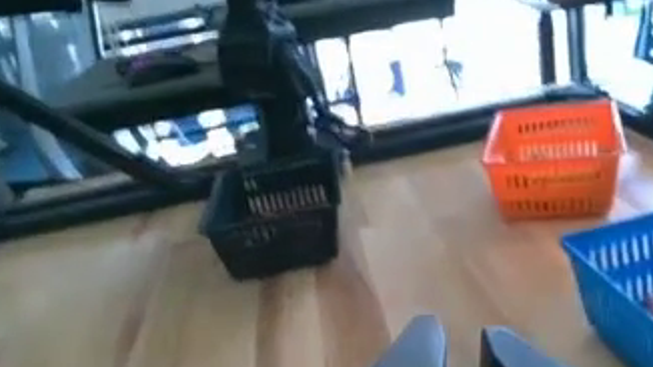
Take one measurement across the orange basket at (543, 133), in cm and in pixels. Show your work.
Physical size ≈ 10.5 cm
Opposite edges: (483, 166), (619, 155)
Size in pixels = √((619 − 483)² + (166 − 155)²) = 136 px
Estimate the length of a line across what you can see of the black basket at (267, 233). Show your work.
Physical size ≈ 10.5 cm
Opposite edges: (201, 230), (337, 207)
Size in pixels = √((337 − 201)² + (230 − 207)²) = 138 px
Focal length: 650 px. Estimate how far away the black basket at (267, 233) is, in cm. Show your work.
Depth = focal length × physical size ÷ size in pixels = 650 × 10.5 ÷ 138 = 49.5 cm
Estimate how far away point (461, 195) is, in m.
0.619
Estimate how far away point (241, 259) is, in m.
0.512
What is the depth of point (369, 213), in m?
0.618
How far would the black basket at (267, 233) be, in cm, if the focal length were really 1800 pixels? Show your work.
Depth = focal length × physical size ÷ size in pixels = 1800 × 10.5 ÷ 138 = 137.0 cm
